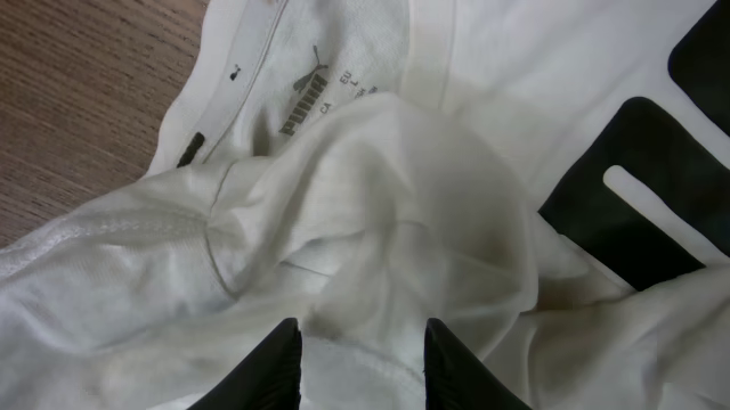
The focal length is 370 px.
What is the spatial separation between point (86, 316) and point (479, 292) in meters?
0.130

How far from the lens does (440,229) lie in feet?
0.400

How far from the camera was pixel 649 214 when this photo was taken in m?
0.129

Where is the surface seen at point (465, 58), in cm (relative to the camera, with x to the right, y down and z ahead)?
(3.2, -4.7, 11.6)

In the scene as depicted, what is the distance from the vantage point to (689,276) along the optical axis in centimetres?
13.2

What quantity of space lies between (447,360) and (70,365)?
132 millimetres

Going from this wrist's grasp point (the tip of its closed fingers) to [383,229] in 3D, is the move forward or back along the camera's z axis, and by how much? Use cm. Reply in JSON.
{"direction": "forward", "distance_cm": 2.6}

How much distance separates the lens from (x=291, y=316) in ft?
0.400

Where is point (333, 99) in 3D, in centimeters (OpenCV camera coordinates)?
(-1.0, -3.4, 11.8)

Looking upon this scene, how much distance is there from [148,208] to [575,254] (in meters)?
0.146

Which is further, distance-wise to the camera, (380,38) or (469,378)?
(380,38)

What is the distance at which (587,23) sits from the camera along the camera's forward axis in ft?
0.377

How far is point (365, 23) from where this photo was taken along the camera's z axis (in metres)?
0.113

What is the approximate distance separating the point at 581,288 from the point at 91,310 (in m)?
0.168

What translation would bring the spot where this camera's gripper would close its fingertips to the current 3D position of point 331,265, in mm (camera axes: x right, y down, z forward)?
(-10, -14, 27)

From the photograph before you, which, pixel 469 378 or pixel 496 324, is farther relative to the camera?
pixel 496 324

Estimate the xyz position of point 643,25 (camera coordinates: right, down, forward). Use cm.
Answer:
(8.8, -5.7, 11.5)

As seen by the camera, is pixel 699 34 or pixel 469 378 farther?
pixel 699 34

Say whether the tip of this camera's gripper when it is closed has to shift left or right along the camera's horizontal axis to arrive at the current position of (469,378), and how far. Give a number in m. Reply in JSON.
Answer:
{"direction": "right", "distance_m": 0.019}

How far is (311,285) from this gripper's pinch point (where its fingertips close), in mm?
34

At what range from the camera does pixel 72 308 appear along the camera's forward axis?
119 millimetres

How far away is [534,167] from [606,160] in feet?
0.083

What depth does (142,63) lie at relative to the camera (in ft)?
0.375

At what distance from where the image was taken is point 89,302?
0.118 meters

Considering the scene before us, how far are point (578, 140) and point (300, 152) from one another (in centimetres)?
9.2
